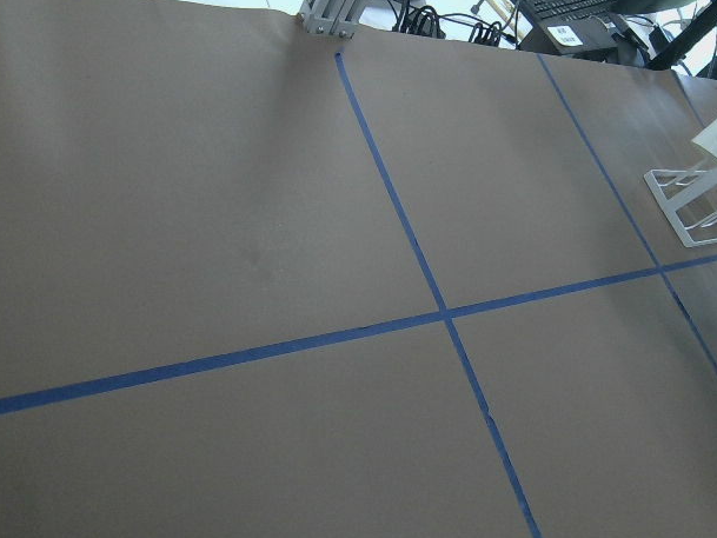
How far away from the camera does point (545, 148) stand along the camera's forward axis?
0.769 m

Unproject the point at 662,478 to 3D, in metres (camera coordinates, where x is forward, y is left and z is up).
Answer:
(0.571, -0.321, -0.221)

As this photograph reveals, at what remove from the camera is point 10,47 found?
47.4 centimetres

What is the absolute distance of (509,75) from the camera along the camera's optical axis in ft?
2.691

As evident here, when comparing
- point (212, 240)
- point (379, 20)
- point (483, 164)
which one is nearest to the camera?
point (212, 240)

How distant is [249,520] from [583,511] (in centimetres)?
31.7

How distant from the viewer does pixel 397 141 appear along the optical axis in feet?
2.094

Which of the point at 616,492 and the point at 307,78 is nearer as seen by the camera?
the point at 616,492

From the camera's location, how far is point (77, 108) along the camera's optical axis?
0.474 metres

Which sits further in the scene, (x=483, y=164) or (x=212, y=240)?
(x=483, y=164)

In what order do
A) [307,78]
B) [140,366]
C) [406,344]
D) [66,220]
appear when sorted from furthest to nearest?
[307,78] → [406,344] → [66,220] → [140,366]

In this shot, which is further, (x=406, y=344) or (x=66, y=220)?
(x=406, y=344)

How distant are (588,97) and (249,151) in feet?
2.062

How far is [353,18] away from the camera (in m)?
0.659

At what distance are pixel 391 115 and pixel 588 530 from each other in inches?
19.00

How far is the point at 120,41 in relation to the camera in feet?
1.736

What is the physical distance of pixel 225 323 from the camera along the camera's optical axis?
1.450 ft

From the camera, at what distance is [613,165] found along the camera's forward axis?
831 mm

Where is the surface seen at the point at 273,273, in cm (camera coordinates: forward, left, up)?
(48.3, 7.5, -0.4)

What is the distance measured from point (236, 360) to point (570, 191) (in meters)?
0.530

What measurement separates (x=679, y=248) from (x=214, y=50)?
0.693 m

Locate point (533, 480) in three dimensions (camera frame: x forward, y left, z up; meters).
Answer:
(0.499, -0.161, -0.194)

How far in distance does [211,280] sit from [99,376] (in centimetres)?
11.3
